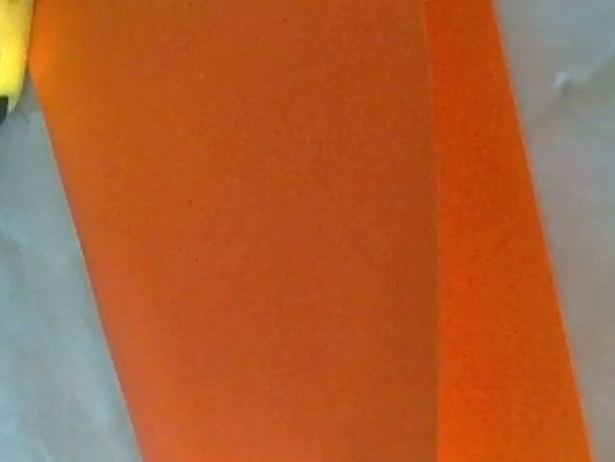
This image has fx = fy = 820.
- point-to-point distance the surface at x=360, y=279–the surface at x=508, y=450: 0.03 m
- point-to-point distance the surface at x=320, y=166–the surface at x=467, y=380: 0.03 m
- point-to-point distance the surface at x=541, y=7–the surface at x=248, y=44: 0.04 m
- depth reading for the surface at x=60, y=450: 0.20 m
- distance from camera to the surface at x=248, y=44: 0.11 m
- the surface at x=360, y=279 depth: 0.11 m
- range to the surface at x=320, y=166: 0.11 m
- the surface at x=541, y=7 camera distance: 0.08 m
